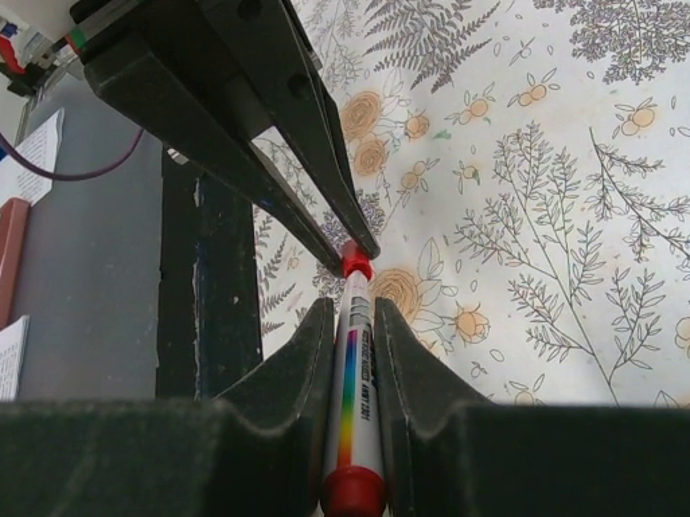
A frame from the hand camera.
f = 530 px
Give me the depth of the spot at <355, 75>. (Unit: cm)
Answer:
40.0
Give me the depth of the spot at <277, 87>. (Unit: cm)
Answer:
17.8
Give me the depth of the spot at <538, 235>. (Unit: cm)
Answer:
26.7
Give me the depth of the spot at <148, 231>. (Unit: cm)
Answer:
52.8
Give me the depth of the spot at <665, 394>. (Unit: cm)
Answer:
21.2
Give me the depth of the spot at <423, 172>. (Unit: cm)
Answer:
32.9
